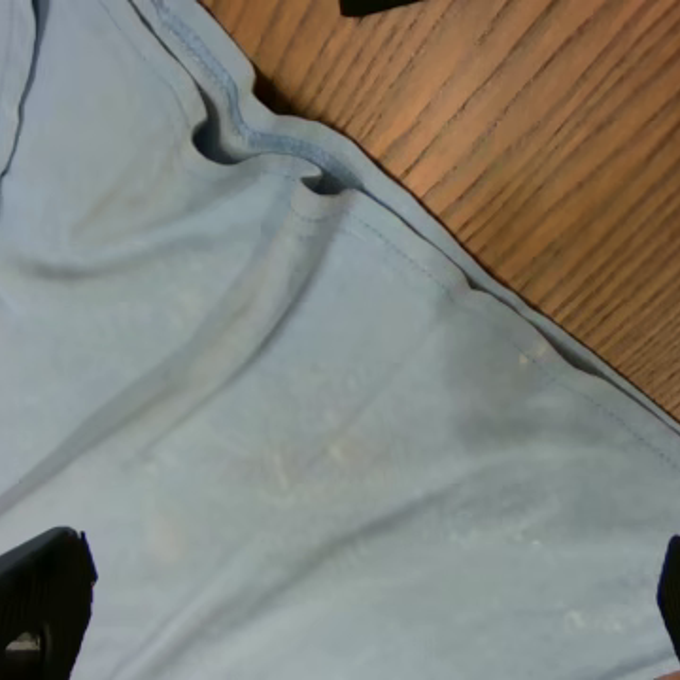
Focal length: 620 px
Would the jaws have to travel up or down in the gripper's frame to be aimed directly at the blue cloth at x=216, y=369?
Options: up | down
down
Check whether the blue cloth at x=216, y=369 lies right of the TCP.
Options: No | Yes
No
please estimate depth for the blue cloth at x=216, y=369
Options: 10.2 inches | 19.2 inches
10.2 inches
